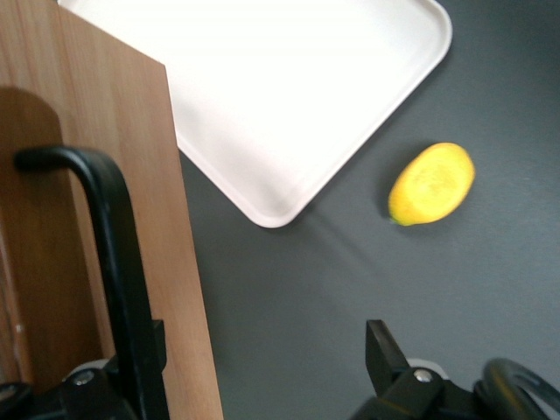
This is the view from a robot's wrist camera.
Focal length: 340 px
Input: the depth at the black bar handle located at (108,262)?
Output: Approx. 10.4 cm
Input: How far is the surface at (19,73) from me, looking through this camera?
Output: Approx. 12.3 cm
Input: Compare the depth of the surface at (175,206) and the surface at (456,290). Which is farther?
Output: The surface at (456,290)
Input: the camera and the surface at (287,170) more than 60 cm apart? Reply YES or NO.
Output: NO
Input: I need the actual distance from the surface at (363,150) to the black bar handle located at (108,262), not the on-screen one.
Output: Approx. 28.1 cm
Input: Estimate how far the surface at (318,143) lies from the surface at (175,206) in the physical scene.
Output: Approx. 18.7 cm
